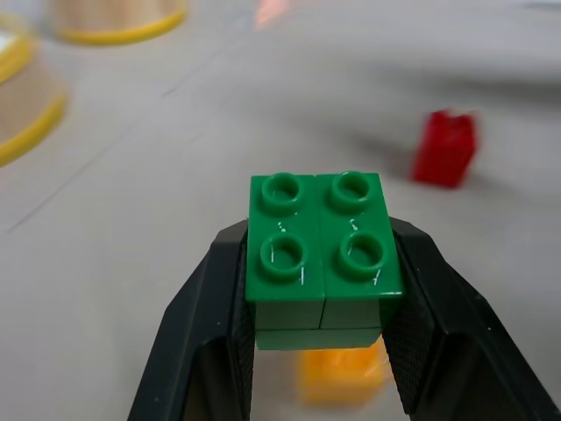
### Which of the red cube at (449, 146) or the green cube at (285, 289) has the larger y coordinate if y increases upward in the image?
the red cube

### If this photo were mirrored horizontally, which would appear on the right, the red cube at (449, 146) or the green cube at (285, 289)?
the green cube

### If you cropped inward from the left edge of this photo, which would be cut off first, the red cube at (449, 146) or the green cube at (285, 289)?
the green cube

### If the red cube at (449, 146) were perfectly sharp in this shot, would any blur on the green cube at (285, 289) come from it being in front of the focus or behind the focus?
in front of the focus

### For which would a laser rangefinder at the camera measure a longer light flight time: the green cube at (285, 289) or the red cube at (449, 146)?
the red cube

